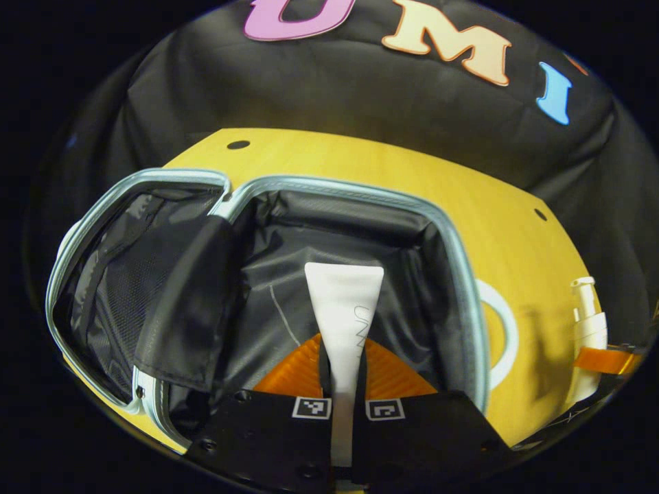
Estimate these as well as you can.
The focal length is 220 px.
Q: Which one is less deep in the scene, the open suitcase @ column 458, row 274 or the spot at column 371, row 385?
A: The spot at column 371, row 385.
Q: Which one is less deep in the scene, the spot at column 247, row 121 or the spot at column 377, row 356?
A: The spot at column 377, row 356.
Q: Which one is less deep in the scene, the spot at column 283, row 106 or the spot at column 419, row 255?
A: The spot at column 419, row 255.
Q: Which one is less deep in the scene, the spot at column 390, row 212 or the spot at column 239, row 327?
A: The spot at column 239, row 327.
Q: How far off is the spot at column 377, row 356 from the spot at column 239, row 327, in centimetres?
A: About 12.2 centimeters.
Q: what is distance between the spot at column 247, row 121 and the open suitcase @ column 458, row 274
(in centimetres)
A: About 63.4 centimeters.
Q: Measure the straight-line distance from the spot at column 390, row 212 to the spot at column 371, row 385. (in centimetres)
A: About 18.5 centimeters.
